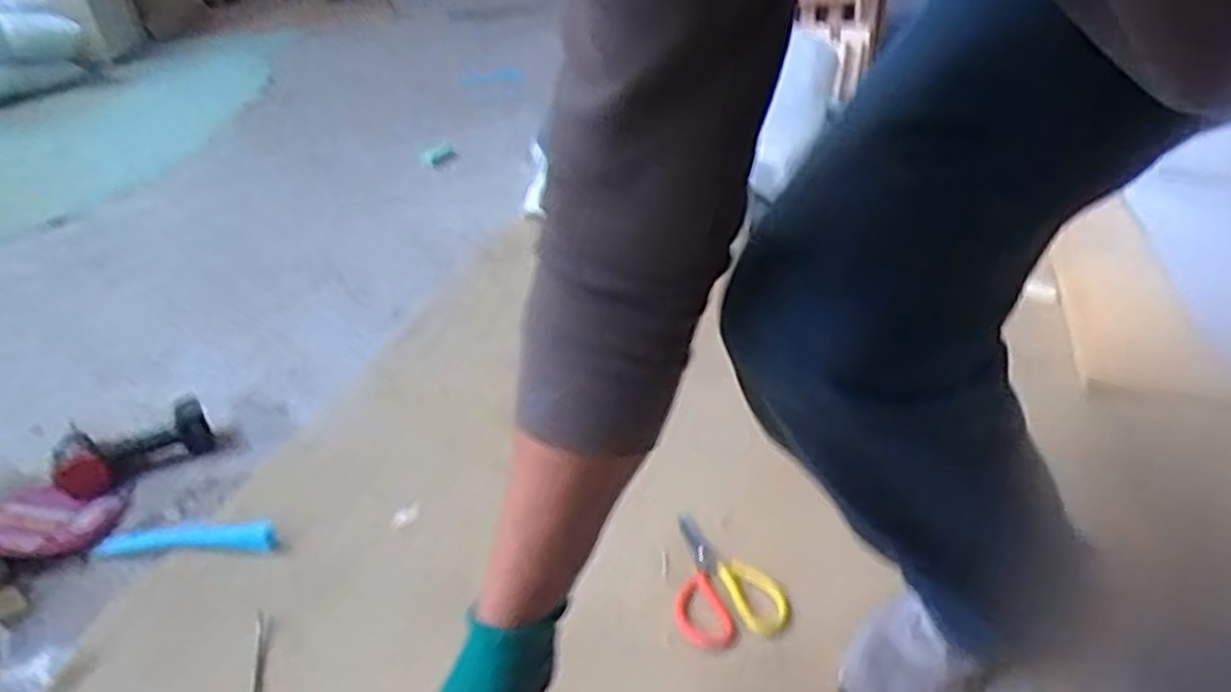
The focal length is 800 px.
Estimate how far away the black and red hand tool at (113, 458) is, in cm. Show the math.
Edge pixels: (49, 475), (204, 412)
Real size across the line of sight: about 22.6 cm
Size in pixels = sqrt((204 - 49)^2 + (475 - 412)^2) = 167 px
Distance = focal length * real size / size in pixels = 800 * 22.6 / 167 = 108.3 cm
